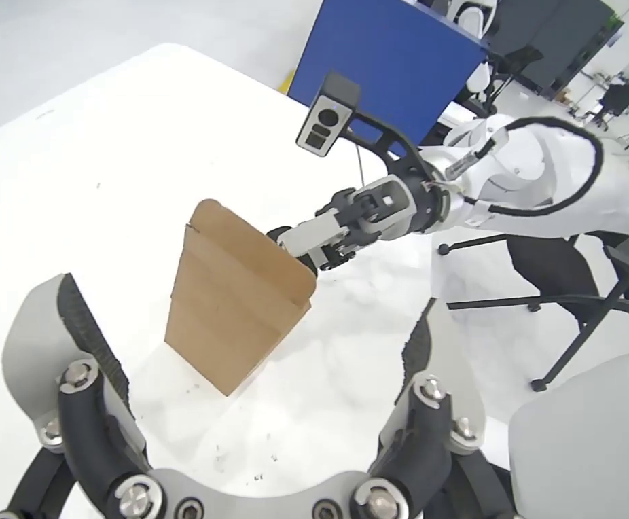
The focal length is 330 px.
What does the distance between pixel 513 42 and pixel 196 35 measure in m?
4.04

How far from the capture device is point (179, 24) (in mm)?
2324

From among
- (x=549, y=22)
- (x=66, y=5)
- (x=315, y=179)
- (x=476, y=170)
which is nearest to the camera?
(x=476, y=170)

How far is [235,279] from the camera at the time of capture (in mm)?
180

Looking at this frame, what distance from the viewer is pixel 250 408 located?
27.8 centimetres

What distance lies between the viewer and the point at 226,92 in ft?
1.93

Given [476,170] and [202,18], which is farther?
[202,18]

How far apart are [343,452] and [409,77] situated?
56.90 inches

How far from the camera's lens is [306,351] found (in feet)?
1.12

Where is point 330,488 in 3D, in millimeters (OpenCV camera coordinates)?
(4, 44, 60)

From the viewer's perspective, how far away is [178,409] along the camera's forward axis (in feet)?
0.81

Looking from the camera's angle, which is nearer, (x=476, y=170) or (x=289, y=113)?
(x=476, y=170)

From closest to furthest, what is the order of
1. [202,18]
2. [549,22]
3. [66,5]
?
[66,5] → [202,18] → [549,22]

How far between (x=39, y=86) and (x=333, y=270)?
1829 millimetres

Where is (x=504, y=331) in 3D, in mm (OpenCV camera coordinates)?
(915, 352, 1698)

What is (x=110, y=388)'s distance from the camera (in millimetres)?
70

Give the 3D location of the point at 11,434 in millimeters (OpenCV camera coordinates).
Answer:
(-213, 123, 181)

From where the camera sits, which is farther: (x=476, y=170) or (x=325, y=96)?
(x=476, y=170)

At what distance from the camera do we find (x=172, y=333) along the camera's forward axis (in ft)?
0.85

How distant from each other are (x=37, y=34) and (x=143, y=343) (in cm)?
231.2

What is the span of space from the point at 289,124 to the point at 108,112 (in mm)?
306

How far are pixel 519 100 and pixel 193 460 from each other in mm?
5489

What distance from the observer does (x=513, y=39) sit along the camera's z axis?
4.43 m
